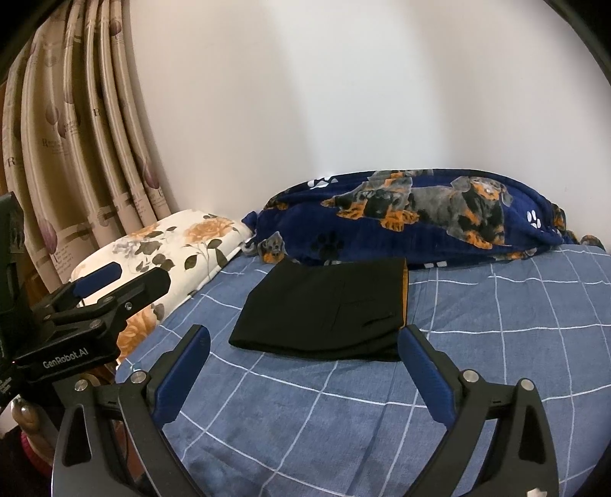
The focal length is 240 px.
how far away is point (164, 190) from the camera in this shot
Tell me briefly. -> Looking through the camera, point (164, 190) is about 97 centimetres away.
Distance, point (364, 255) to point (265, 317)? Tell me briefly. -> The segment joining point (364, 255) and point (265, 317) has a length of 24 centimetres.
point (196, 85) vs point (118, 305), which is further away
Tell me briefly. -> Of point (196, 85) and point (118, 305), the one farther from the camera is point (196, 85).
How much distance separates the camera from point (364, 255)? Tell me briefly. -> From where the picture was taken, point (364, 255) is about 48 centimetres away.
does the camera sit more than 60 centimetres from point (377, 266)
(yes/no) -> No.
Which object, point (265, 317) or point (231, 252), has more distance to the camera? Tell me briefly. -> Measured from the camera, the farther of point (265, 317) and point (231, 252) is point (231, 252).
